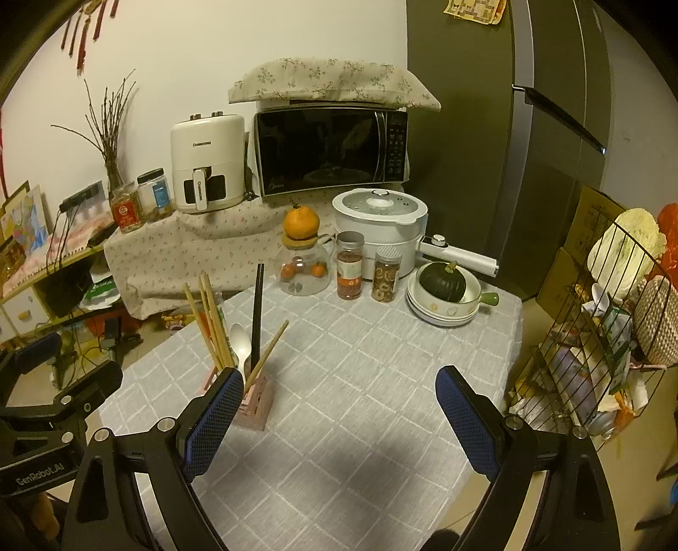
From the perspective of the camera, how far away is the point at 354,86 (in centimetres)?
53.0

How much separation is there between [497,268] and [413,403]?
37.5 centimetres

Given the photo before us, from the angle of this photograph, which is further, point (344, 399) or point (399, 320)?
point (399, 320)

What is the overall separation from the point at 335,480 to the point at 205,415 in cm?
31.6

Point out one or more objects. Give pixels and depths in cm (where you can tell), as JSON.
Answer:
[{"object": "white cooker", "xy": [379, 229], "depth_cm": 54.6}, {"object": "holder", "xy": [255, 402], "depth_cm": 32.3}, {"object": "green squash", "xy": [443, 296], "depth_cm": 49.3}, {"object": "wire rack", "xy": [602, 339]}]

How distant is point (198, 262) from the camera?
0.732 m

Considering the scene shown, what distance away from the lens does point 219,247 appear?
74.4cm

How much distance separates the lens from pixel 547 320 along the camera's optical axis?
895 millimetres

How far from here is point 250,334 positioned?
0.515 meters

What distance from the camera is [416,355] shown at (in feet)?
1.568

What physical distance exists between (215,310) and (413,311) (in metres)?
0.414

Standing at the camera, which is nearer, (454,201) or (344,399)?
(344,399)

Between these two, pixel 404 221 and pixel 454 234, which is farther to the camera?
pixel 454 234

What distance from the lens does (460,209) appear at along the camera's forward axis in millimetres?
783

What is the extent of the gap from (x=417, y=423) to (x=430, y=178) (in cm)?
85.1

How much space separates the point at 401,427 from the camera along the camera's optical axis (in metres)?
0.367

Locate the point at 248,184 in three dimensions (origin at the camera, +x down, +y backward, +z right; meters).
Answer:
(-0.367, -0.743, -0.295)

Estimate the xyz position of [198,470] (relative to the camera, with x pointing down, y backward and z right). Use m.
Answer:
(0.057, -0.063, -0.047)
